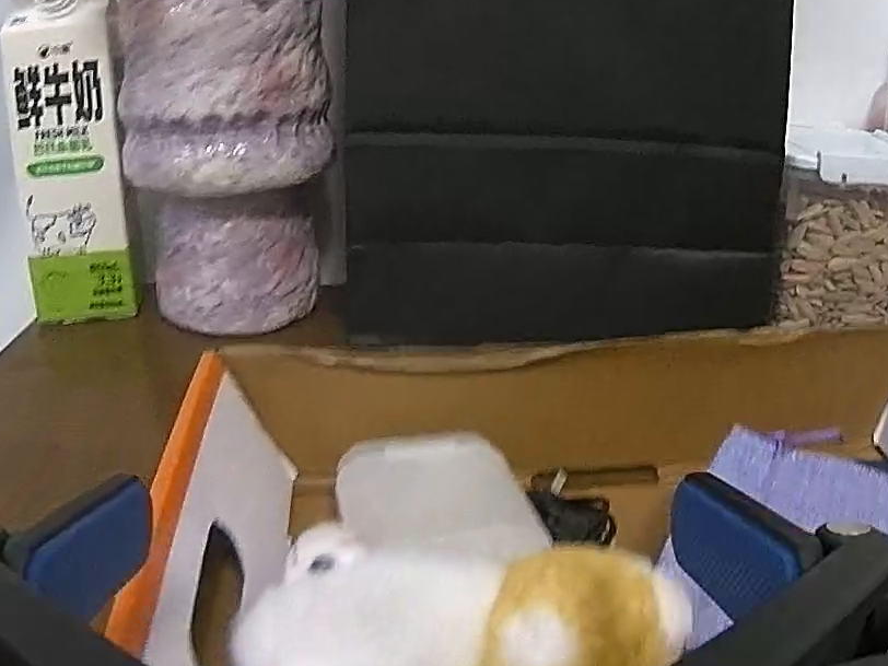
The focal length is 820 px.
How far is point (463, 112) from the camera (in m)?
0.454
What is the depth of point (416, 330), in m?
0.494
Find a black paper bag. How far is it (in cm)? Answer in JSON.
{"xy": [568, 60], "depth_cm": 44.0}
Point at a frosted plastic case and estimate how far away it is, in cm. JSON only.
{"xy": [431, 499], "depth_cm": 27.6}
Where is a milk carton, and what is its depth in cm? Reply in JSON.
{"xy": [70, 159], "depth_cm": 49.2}
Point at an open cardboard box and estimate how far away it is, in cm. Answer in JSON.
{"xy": [585, 395], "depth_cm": 34.3}
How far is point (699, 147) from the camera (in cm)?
44.7
